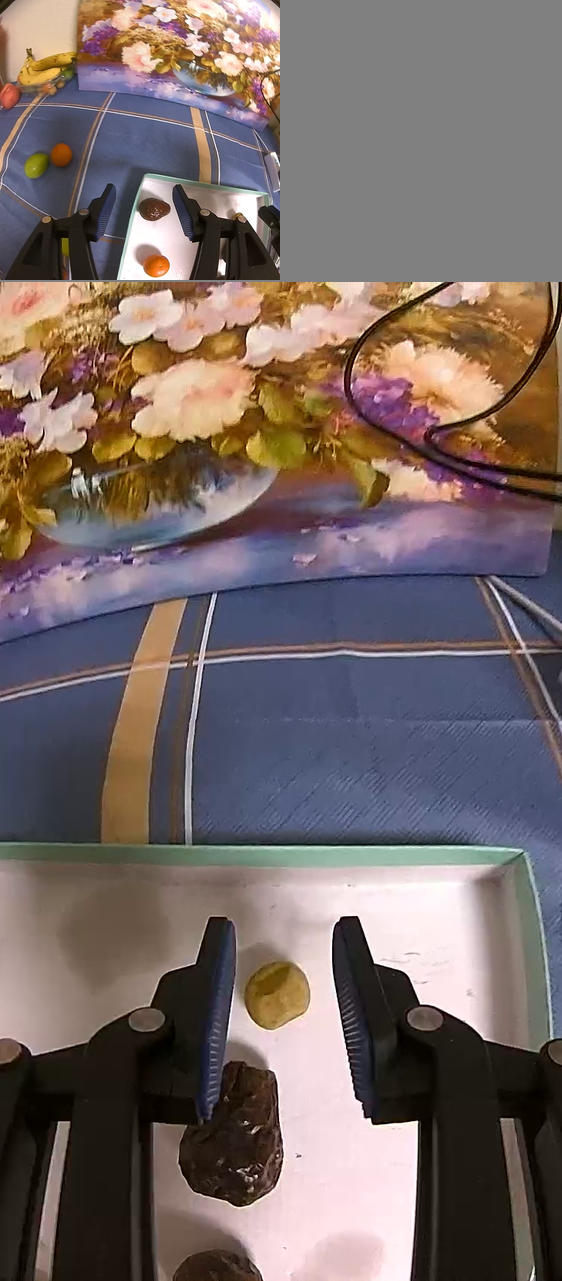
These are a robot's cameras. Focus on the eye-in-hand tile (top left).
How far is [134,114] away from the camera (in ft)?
0.891

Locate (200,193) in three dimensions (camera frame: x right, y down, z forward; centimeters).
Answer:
(10.2, 8.9, 19.4)

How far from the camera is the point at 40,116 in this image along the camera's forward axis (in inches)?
9.77

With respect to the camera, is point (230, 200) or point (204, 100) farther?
point (204, 100)

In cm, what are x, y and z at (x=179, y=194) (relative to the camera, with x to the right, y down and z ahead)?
(3.1, 4.4, 9.6)

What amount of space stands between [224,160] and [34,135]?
1.331 ft

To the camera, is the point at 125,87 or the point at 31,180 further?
the point at 125,87

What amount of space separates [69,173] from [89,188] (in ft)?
0.146

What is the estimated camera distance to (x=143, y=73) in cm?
27.1

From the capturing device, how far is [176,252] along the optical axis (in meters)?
0.138

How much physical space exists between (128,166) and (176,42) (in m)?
0.262

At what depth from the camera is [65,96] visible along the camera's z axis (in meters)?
0.291

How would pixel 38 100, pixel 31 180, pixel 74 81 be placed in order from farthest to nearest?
pixel 74 81 → pixel 38 100 → pixel 31 180

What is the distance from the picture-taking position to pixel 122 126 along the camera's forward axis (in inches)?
9.86

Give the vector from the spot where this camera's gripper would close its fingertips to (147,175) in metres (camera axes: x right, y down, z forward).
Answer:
(0.008, 0.004, 0.051)

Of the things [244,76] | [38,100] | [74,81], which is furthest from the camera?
[74,81]

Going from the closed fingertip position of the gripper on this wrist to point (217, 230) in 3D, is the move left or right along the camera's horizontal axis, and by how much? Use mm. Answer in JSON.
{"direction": "right", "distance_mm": 41}

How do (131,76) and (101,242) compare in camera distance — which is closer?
(101,242)

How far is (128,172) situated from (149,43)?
0.257 meters

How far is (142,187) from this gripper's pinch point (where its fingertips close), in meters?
0.069

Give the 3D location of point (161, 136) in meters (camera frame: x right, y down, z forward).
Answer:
(0.041, -0.007, 0.247)

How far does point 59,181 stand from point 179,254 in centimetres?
22.5

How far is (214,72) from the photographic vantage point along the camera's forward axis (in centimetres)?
24.1

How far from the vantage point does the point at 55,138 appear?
0.726 feet

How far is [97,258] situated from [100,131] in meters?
0.216

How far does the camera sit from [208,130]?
27.4 centimetres

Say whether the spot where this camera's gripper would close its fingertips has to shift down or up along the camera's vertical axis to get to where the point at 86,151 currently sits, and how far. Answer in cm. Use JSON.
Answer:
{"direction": "up", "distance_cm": 2.8}
